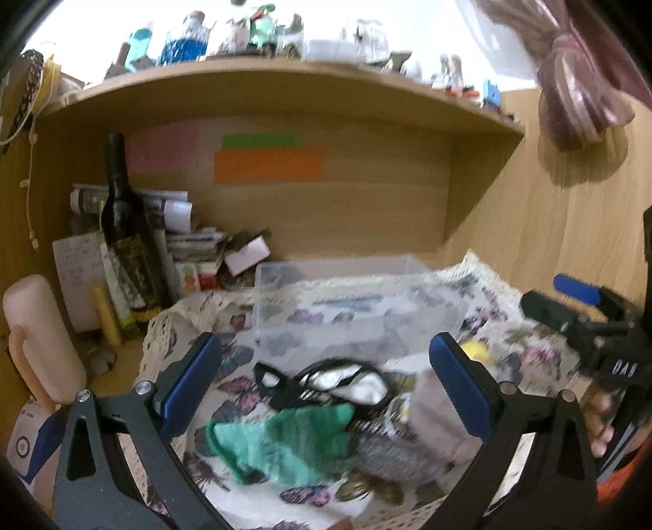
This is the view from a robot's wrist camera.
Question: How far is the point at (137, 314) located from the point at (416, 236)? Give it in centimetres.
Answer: Just about 57.1 cm.

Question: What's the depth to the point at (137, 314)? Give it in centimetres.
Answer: Estimated at 25.7 cm.

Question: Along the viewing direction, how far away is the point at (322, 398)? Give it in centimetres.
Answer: Maybe 17.7 cm.

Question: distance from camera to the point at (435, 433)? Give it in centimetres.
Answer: I'd say 14.5 cm.

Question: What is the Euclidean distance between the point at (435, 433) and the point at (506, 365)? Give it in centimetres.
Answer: Estimated: 18.7 cm.

